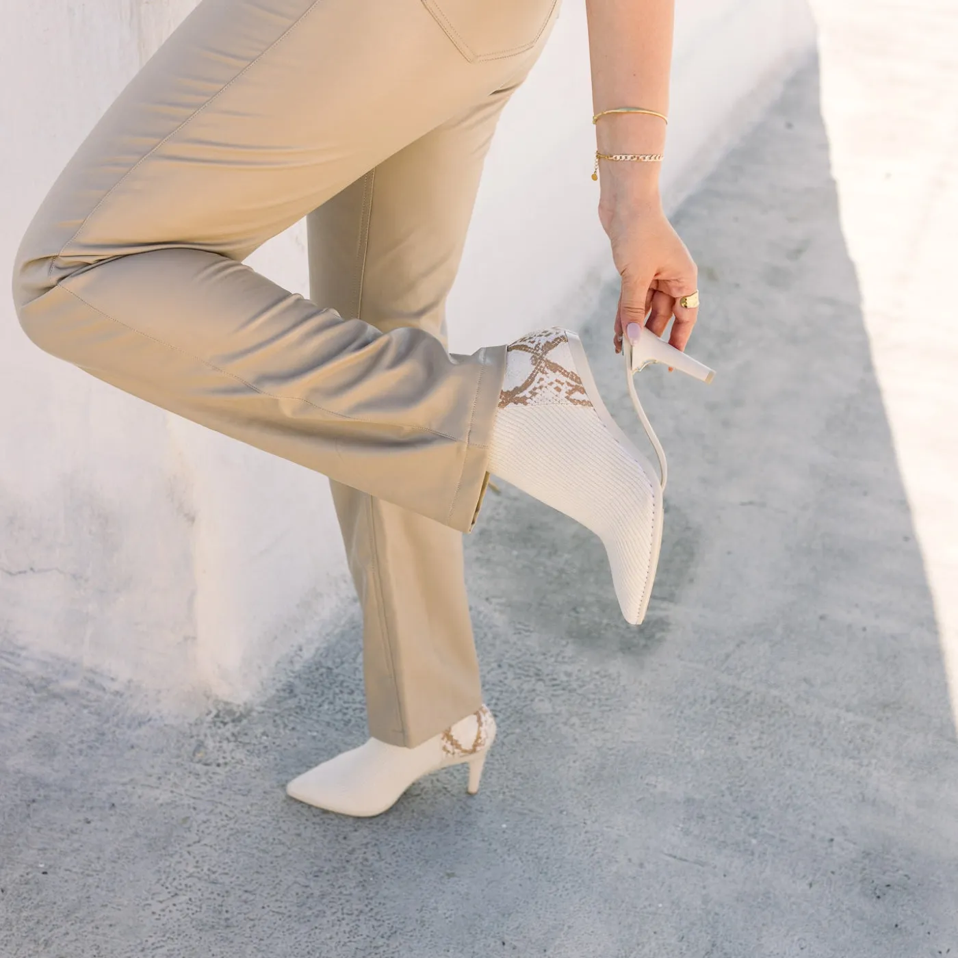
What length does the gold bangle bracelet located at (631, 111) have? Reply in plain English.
6 centimeters end to end.

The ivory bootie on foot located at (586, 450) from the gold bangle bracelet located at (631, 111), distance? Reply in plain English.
approx 28 centimeters

